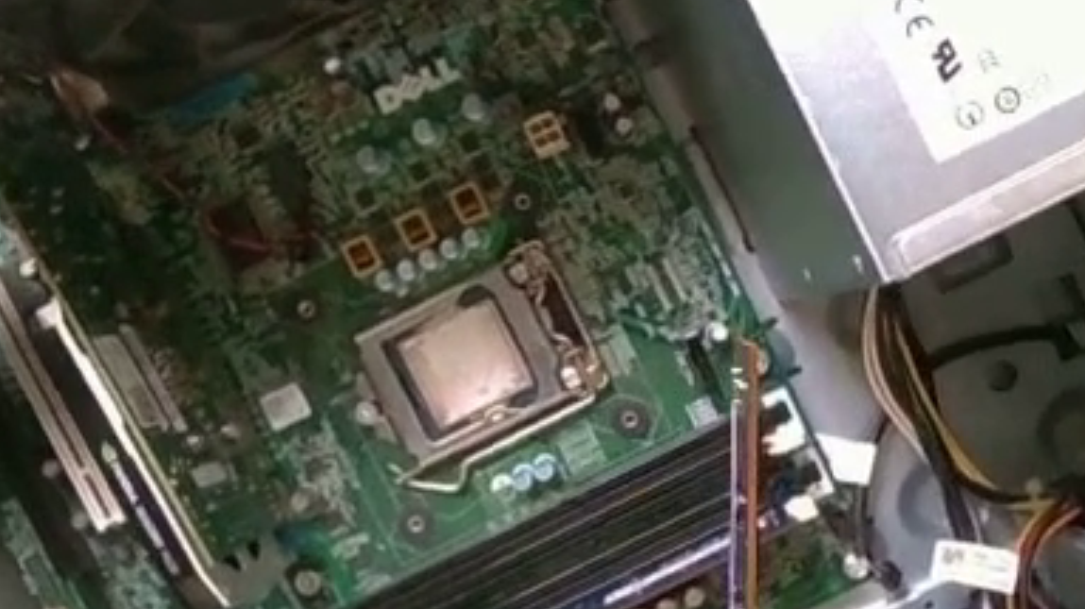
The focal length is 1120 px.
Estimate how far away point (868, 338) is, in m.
0.343
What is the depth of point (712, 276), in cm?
35.0
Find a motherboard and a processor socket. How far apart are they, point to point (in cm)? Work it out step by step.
Motherboard: pixel (327, 369), depth ≈ 34.9 cm
Processor socket: pixel (466, 369), depth ≈ 34.5 cm
Difference across the image ≈ 4.4 cm
Depth difference = 34.9 - 34.5 = 0.4 cm
Straight-line distance = √(difference across the image² + depth difference²) = √(4.4² + 0.4²) = 4.4 cm
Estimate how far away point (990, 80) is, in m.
0.206
